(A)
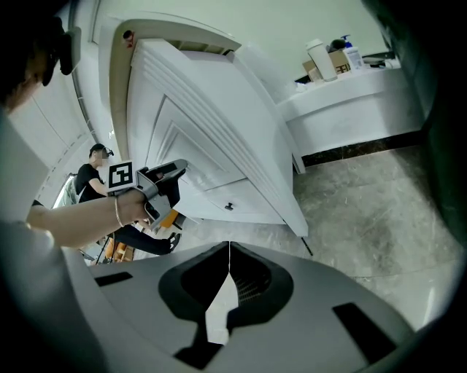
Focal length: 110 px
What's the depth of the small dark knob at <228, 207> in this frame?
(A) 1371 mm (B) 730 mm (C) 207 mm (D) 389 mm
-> D
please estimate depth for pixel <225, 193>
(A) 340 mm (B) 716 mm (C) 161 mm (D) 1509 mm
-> A
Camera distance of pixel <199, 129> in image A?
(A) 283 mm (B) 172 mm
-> B
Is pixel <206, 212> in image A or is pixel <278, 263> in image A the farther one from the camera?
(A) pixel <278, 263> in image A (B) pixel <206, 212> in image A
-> B
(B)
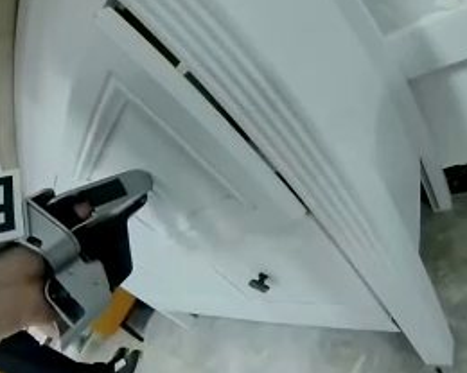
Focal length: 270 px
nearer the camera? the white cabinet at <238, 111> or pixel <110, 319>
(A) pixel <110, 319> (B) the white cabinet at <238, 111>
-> B
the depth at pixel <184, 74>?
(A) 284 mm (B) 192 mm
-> B
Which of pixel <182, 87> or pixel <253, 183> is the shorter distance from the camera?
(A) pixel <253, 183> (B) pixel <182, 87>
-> B
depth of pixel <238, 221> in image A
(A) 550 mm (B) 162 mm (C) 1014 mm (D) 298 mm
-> A
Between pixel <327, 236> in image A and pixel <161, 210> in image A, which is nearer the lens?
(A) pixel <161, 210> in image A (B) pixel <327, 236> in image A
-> A
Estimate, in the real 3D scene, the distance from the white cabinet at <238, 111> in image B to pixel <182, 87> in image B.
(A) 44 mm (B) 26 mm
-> A
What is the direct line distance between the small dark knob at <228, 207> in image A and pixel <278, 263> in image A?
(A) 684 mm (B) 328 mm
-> B
